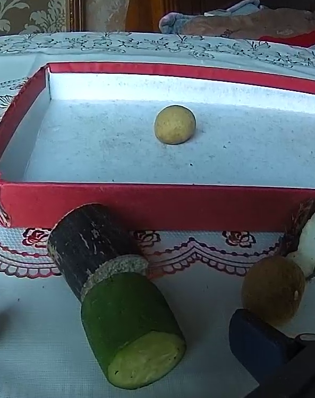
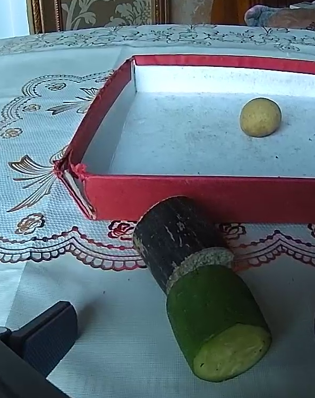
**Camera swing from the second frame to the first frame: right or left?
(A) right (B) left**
(A) right

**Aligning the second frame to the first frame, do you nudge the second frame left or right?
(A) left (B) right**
(A) left

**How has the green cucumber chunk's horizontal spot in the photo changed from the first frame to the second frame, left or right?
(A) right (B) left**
(A) right

